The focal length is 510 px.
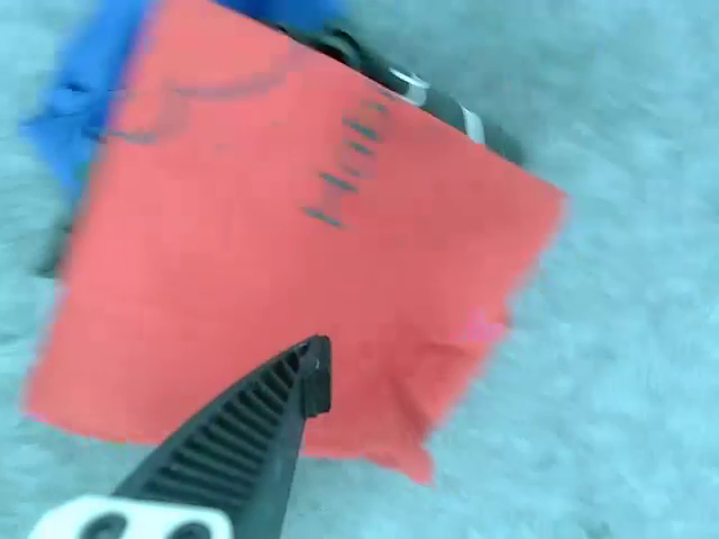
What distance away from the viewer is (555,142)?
0.863 feet

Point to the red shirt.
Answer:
(282, 224)

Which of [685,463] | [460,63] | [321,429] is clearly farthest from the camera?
[685,463]

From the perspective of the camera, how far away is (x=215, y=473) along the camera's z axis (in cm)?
8.6

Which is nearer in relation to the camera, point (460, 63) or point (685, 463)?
point (460, 63)

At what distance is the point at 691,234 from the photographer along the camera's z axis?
0.280 meters

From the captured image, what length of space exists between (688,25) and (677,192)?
0.088 metres

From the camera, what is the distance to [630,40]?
0.866 feet

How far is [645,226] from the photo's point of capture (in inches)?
10.83

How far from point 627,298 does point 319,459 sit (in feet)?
0.612

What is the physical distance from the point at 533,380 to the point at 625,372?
54 millimetres

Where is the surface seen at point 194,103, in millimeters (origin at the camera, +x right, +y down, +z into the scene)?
(-61, -58, 177)

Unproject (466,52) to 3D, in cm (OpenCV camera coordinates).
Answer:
(4.8, -10.8, 25.2)

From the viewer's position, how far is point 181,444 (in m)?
0.090

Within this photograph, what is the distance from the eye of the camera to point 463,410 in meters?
0.269

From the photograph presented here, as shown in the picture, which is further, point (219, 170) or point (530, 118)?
point (530, 118)

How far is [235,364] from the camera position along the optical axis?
192mm

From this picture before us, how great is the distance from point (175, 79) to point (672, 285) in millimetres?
267
